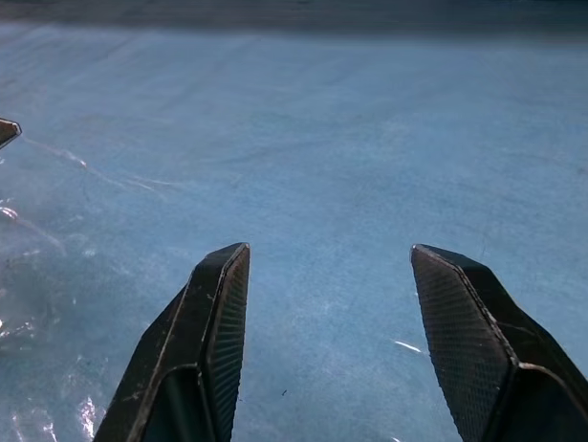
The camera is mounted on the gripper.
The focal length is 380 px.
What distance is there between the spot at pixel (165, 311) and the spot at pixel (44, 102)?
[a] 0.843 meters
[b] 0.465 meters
b
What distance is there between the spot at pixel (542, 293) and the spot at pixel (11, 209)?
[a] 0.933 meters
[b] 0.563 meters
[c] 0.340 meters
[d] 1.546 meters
c
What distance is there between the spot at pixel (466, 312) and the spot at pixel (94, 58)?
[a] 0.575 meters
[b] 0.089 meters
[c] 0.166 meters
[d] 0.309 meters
a
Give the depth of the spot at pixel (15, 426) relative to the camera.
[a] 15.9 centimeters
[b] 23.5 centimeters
a
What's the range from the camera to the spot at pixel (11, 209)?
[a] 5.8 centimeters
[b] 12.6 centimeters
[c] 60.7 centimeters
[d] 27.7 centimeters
d
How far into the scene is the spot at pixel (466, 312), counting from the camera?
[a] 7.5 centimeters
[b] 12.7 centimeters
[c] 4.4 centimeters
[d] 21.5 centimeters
a
